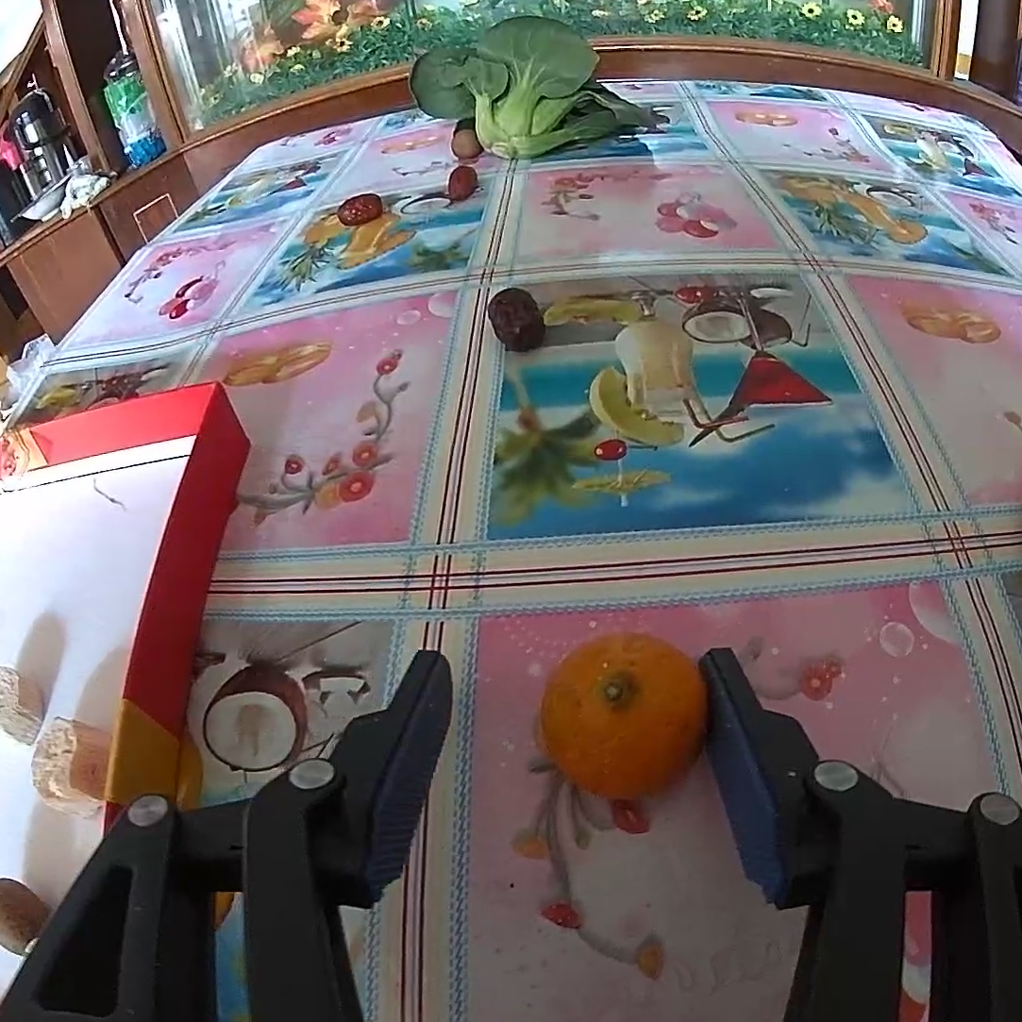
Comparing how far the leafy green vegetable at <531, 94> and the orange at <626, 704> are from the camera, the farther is the leafy green vegetable.
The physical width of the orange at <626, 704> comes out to 3.1 centimeters.
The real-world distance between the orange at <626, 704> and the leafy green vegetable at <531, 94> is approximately 36.8 centimeters.
